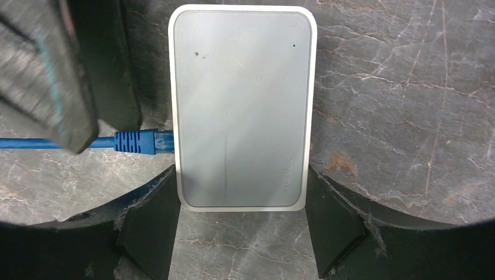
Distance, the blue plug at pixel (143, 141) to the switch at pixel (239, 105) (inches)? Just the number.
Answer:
2.3
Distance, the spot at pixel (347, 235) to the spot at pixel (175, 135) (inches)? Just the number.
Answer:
3.4
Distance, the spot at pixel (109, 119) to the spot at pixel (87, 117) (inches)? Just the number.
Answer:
2.0
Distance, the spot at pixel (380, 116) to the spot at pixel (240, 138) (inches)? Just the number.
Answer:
3.6
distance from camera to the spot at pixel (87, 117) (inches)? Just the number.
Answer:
3.6
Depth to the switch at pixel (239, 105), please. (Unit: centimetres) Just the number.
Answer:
12.2
